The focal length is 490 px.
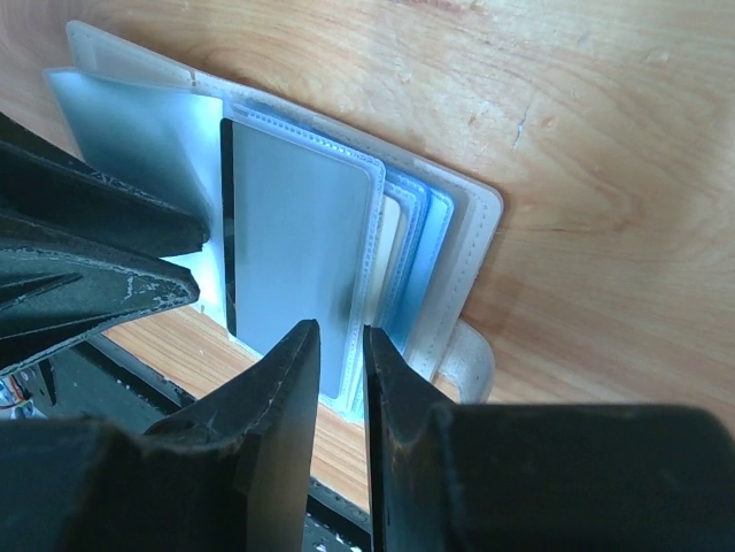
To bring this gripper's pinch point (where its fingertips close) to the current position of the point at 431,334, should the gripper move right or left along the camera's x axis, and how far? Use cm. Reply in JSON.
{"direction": "right", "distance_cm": 2.8}

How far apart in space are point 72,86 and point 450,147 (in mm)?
134

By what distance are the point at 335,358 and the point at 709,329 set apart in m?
0.11

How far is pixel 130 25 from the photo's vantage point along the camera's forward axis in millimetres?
165

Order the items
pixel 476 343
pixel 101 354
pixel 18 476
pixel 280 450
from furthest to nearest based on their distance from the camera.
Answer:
pixel 101 354 → pixel 476 343 → pixel 280 450 → pixel 18 476

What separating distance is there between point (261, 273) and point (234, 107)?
0.06 m

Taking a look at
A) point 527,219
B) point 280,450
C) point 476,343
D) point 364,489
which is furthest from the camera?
point 364,489

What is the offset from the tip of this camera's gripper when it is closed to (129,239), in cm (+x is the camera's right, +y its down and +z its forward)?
(-7.7, -3.0, 2.5)

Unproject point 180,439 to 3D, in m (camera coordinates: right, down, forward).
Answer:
(-0.016, 0.014, 0.041)

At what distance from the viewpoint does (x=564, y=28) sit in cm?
10.0

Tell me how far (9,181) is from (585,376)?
0.596ft

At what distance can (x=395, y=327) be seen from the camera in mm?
152

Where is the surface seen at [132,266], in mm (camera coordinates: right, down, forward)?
(-72, -3, 150)

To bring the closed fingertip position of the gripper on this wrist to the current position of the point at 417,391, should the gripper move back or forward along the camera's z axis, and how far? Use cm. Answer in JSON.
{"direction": "back", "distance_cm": 5.7}

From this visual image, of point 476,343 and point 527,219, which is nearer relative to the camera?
point 527,219

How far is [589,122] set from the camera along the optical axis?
0.345 feet

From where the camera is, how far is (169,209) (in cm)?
17.0

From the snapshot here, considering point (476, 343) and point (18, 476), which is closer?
point (18, 476)

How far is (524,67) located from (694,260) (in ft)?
0.18

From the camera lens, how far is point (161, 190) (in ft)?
0.58

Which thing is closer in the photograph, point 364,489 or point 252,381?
point 252,381

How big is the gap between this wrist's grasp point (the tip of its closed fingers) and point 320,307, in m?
0.02

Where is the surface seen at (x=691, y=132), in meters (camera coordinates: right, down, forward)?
(0.063, -0.028, 0.096)

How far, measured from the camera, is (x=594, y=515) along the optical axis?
0.03 m

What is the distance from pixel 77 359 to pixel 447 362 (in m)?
0.28

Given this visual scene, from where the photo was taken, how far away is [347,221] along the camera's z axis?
14.2 centimetres

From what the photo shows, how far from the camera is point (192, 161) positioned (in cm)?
16.3
